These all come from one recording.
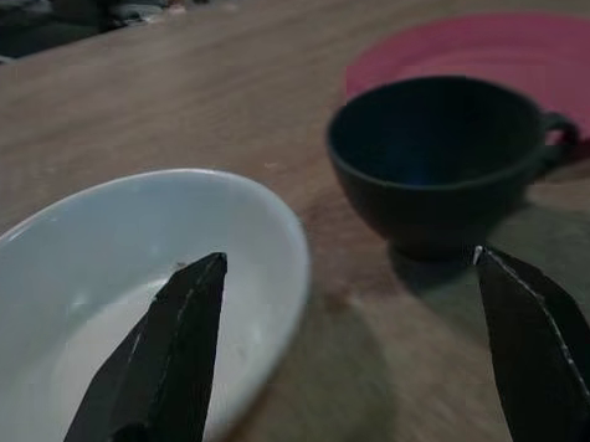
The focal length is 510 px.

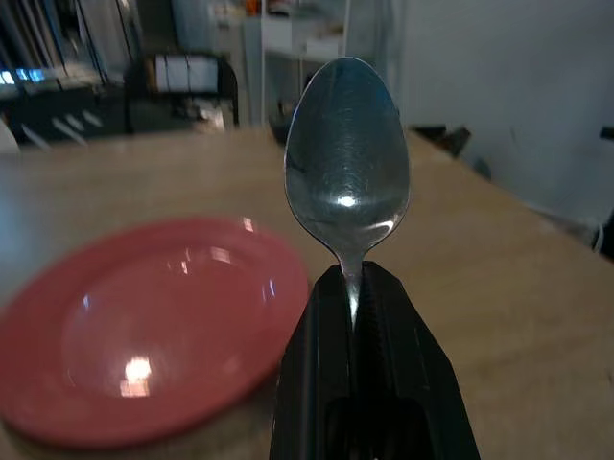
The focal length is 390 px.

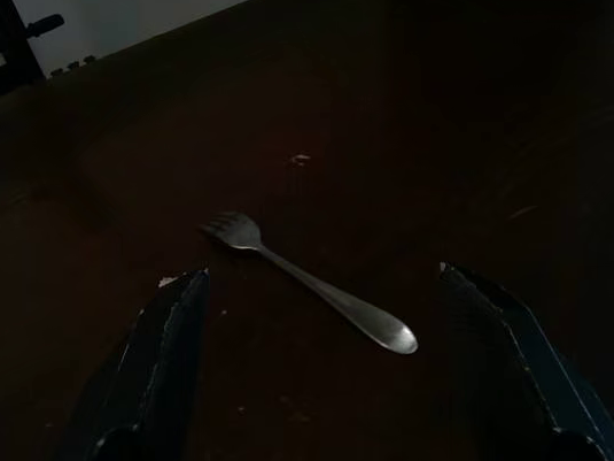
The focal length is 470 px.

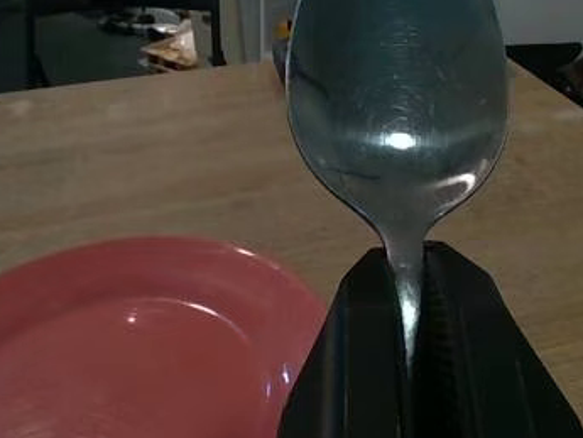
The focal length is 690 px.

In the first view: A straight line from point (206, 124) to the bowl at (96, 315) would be 19.8 centimeters long.
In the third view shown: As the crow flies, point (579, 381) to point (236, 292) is 21.6 centimeters.
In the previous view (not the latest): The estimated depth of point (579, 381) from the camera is 7.5 centimeters.
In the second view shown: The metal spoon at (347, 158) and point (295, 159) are 1.6 centimeters apart.
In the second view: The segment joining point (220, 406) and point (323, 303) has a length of 15.6 centimeters.
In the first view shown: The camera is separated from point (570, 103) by 32.9 centimeters.
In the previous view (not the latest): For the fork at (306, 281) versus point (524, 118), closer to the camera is the fork at (306, 281).
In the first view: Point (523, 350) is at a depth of 8.6 centimeters.
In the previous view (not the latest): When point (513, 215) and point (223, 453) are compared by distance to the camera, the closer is point (223, 453).
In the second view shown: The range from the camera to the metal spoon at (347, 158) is 12.0 centimeters.
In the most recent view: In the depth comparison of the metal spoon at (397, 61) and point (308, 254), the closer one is the metal spoon at (397, 61).
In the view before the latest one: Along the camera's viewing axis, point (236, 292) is 27.3 centimeters out.
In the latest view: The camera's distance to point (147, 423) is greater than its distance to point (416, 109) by 17.5 centimeters.
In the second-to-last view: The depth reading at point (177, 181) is 37.2 centimeters.
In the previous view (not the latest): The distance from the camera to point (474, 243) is 28.9 centimeters.
